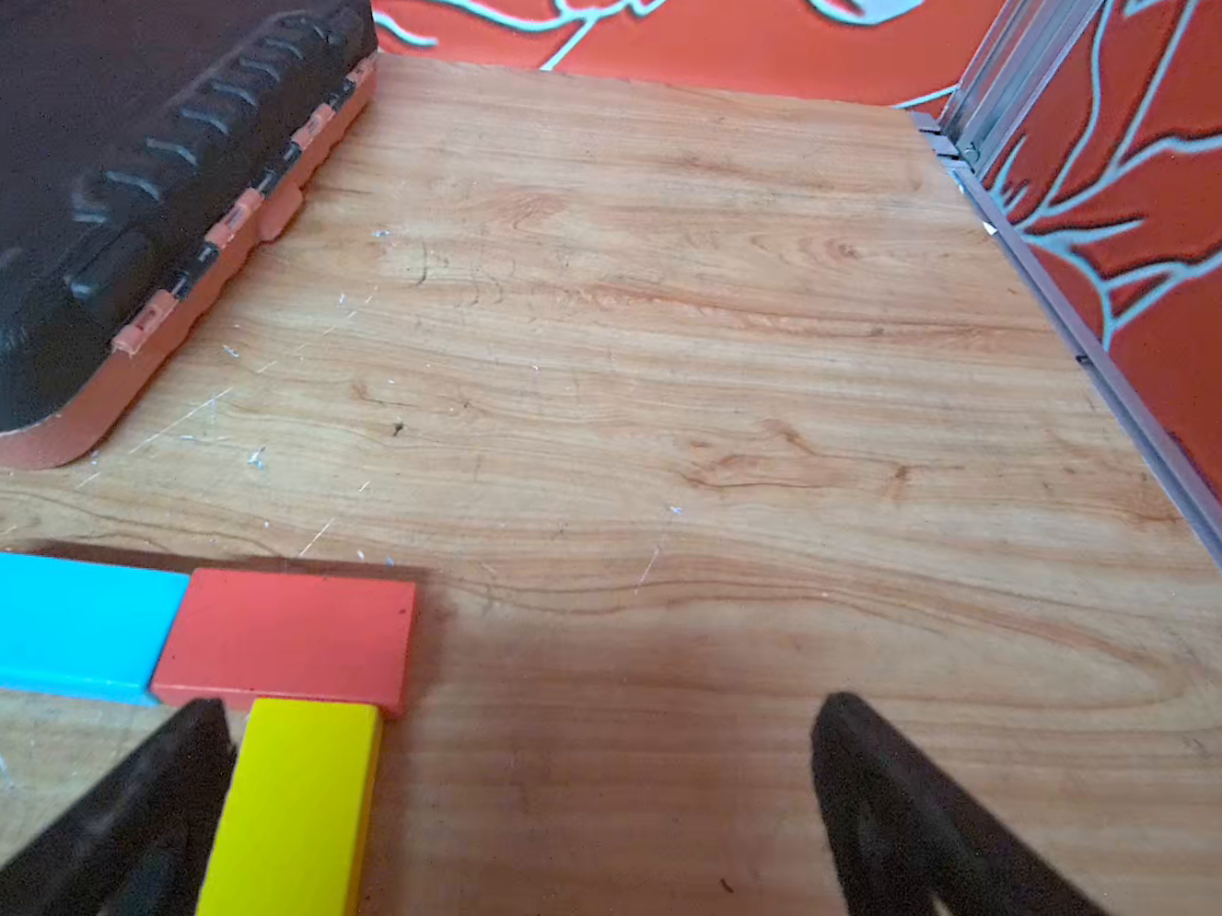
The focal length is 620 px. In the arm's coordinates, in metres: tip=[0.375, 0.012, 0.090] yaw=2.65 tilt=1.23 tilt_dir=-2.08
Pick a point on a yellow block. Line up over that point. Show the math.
Yellow block: pixel (286, 857)
Going straight down, the gripper lands at: (507, 835)
Error right in the picture ≈ -0.047 m
Error up in the picture ≈ -0.007 m
Picture right, in the arm's axes = (cos(yaw), sin(yaw)) = (cos(2.65), sin(2.65)) = (-0.882, 0.472)
Picture up, in the arm's axes = (-sin(yaw), cos(yaw)) = (-0.472, -0.882)
Move = error right × picture right + error up × picture up = -0.047 × (-0.882, 0.472) + (-0.007) × (-0.472, -0.882) = (0.045, -0.016) m
Target = tip + move = (0.375, 0.012) + (0.045, -0.016) = (0.420, -0.004) m
Distance to move = √(0.045² + (-0.016)²) = 0.048 m
Lined up before moving (within 0.02 m)? 0.048 ≥ 0.02, so no
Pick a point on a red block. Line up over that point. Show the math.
Red block: pixel (268, 634)
Going straight down, the gripper lands at: (507, 835)
Error right in the picture ≈ -0.064 m
Error up in the picture ≈ 0.036 m
Picture right, in the arm's axes = (cos(yaw), sin(yaw)) = (cos(2.65), sin(2.65)) = (-0.882, 0.472)
Picture up, in the arm's axes = (-sin(yaw), cos(yaw)) = (-0.472, -0.882)
Move = error right × picture right + error up × picture up = -0.064 × (-0.882, 0.472) + 0.036 × (-0.472, -0.882) = (0.039, -0.062) m
Target = tip + move = (0.375, 0.012) + (0.039, -0.062) = (0.414, -0.050) m
Distance to move = √(0.039² + (-0.062)²) = 0.073 m
Lined up before moving (within 0.02 m)? 0.073 ≥ 0.02, so no
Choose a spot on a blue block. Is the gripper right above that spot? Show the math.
Blue block: pixel (53, 627)
Going straight down, the gripper lands at: (507, 835)
Error right in the picture ≈ -0.117 m
Error up in the picture ≈ 0.036 m
Picture right, in the arm's axes = (cos(yaw), sin(yaw)) = (cos(2.65), sin(2.65)) = (-0.882, 0.472)
Picture up, in the arm's axes = (-sin(yaw), cos(yaw)) = (-0.472, -0.882)
Move = error right × picture right + error up × picture up = -0.117 × (-0.882, 0.472) + 0.036 × (-0.472, -0.882) = (0.086, -0.087) m
Target = tip + move = (0.375, 0.012) + (0.086, -0.087) = (0.461, -0.075) m
Distance to move = √(0.086² + (-0.087)²) = 0.122 m
Lined up (within 0.02 m)? 0.122 ≥ 0.02, so no
